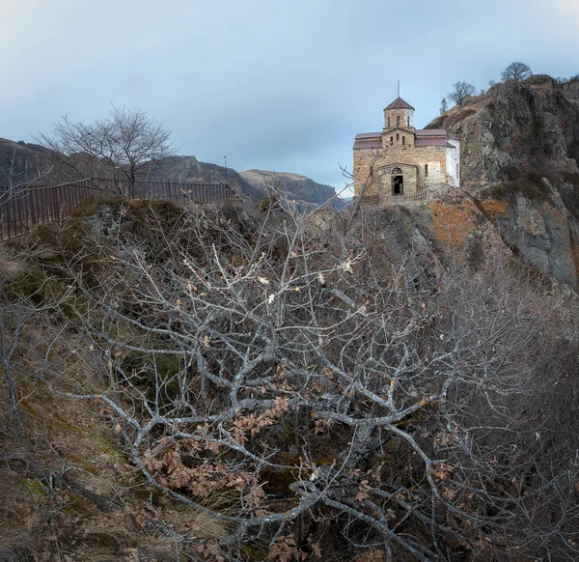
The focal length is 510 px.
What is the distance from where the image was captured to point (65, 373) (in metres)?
5.80

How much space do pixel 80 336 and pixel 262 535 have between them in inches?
138

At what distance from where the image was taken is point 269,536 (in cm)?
550

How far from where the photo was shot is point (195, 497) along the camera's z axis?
5422 mm

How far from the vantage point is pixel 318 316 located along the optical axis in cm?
819

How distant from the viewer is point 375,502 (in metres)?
6.04

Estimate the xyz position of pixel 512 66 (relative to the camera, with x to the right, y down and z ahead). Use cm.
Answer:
(3273, -3146, 7450)

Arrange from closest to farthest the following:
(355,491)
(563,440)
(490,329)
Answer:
(355,491), (490,329), (563,440)

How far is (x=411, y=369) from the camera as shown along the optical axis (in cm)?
518

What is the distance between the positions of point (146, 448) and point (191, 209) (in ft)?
20.0

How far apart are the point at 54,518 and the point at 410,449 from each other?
173 inches

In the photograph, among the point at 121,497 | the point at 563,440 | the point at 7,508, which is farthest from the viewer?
the point at 563,440

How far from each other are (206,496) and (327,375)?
185 centimetres

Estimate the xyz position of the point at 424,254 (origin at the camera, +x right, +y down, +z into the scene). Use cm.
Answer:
(365, -72, 1377)

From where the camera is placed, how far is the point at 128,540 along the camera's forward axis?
421cm

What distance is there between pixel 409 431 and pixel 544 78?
60672 mm

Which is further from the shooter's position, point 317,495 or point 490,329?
point 490,329

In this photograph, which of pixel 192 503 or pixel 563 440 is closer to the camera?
pixel 192 503

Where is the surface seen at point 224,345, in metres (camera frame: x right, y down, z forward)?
(-0.92, 0.91, 7.21)

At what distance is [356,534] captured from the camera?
19.7 ft

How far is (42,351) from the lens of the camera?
21.2 ft

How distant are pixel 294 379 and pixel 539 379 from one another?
6370 millimetres
